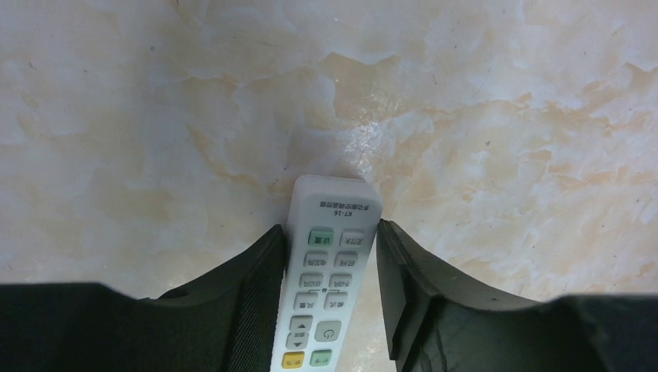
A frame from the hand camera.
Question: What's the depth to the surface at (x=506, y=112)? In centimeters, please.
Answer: 15.6 cm

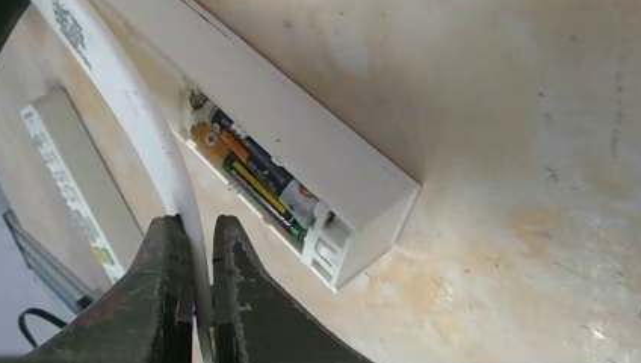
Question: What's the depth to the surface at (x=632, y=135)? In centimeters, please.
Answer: 11.3 cm

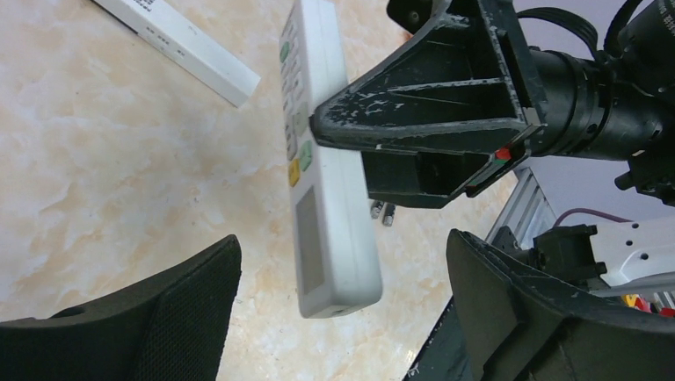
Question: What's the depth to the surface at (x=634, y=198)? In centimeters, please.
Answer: 67.8 cm

